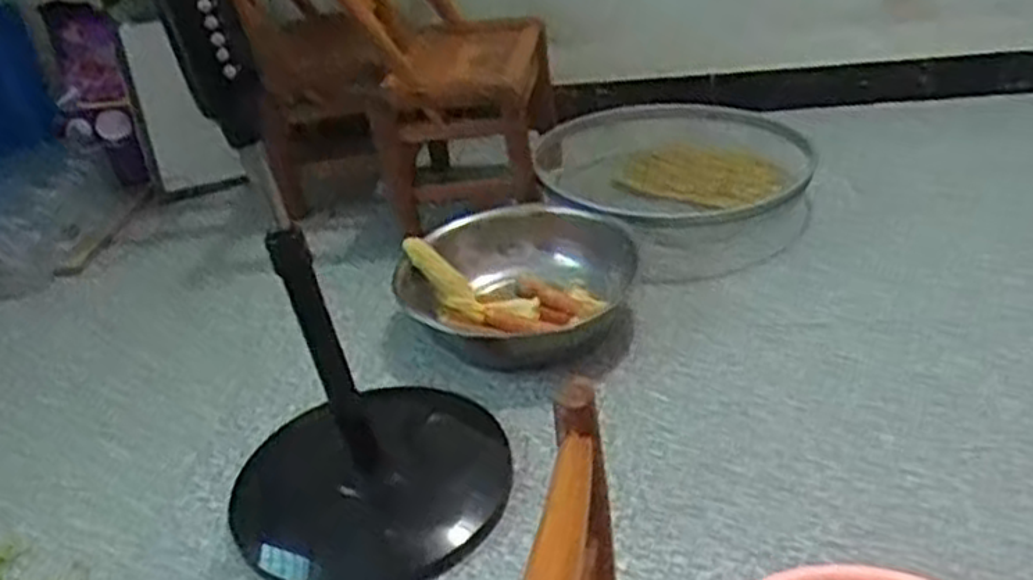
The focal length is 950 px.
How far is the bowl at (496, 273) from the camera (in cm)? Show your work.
Edge pixels: (393, 293), (639, 258)
Physical size ≈ 37.9 cm
Apparent size = sqrt((639 - 393)^2 + (293 - 258)^2) = 248 px
Distance from the camera = focal length * physical size / apparent size = 950 * 37.9 / 248 = 145.2 cm
